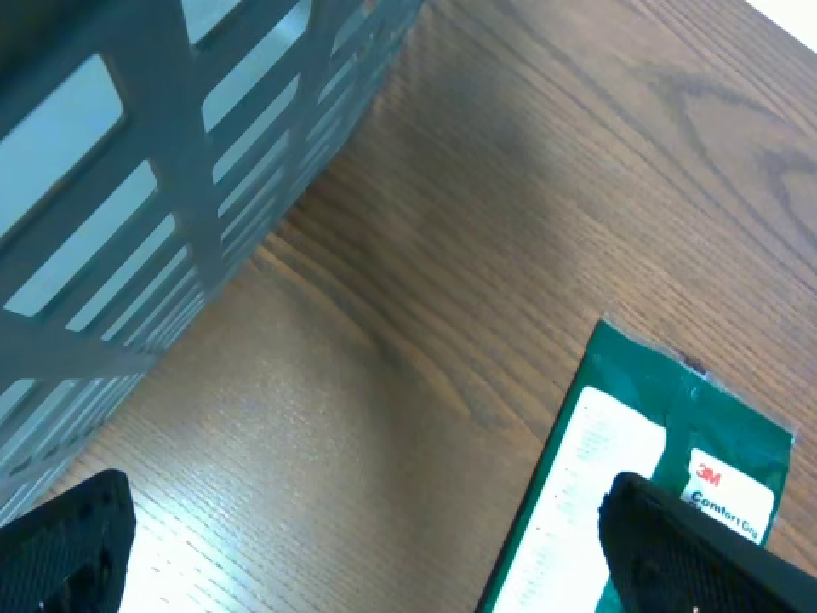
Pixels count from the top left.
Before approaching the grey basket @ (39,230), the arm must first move 3 centimetres to the left and 5 centimetres up.
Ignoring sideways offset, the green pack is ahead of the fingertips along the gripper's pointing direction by 18 centimetres.
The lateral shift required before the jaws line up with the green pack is 16 centimetres to the right.
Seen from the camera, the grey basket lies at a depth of 6 centimetres.
